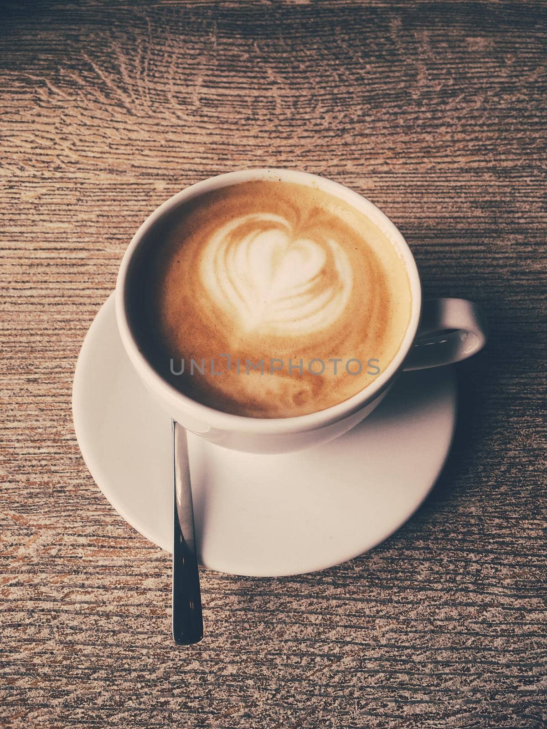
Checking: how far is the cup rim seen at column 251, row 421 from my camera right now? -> 24.7 centimetres
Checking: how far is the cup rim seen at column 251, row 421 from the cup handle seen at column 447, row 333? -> 9.4 centimetres
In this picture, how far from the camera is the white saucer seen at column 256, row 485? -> 28.0 centimetres
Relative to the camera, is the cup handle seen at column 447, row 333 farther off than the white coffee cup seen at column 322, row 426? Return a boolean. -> true
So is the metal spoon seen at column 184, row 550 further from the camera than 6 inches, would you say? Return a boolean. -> true
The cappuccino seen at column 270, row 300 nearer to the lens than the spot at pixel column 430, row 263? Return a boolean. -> true
